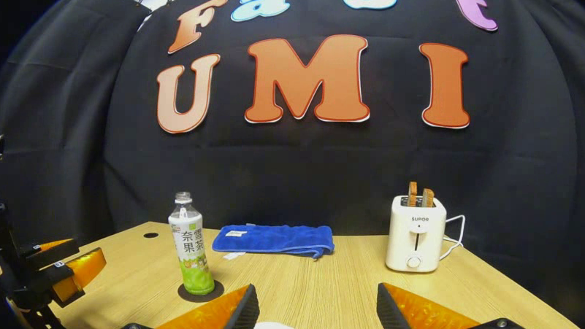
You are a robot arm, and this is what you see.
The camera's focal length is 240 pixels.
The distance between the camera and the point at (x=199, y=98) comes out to 0.759 m.
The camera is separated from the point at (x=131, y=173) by 0.869 m.
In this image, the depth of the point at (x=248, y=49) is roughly 0.707 m.
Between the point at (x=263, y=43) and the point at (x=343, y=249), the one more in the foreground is the point at (x=343, y=249).
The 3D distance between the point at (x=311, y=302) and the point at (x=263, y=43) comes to 0.827 m.
